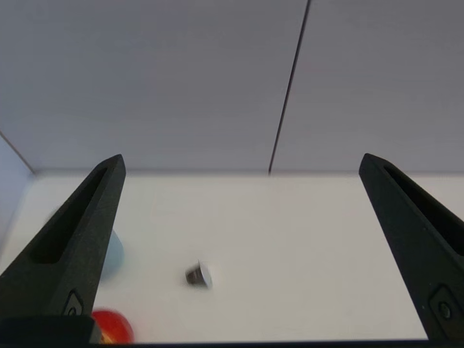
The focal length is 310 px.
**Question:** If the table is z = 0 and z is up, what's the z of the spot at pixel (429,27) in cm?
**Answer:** 26.7

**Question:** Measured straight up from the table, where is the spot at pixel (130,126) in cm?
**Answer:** 10.8

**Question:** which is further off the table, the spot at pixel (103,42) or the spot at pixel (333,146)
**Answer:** spot at pixel (103,42)

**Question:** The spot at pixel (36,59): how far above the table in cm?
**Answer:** 22.1

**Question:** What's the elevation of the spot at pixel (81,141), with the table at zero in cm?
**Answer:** 7.4

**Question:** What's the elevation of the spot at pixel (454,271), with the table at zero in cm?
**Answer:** 37.5

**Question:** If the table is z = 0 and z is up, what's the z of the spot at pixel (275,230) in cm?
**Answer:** 0.0

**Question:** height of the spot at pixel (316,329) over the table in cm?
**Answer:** 0.0

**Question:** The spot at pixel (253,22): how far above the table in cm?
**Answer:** 26.8

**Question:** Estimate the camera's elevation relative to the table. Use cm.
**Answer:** 44.6

